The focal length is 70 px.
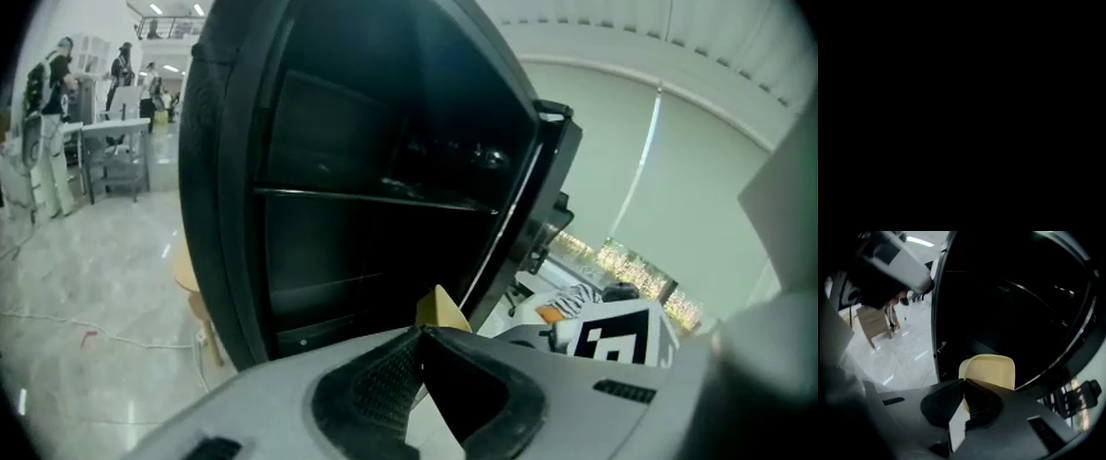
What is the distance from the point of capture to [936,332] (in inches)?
9.49

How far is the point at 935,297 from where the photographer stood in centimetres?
16.7

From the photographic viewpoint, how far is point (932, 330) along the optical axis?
242 mm

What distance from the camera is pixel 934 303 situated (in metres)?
0.18
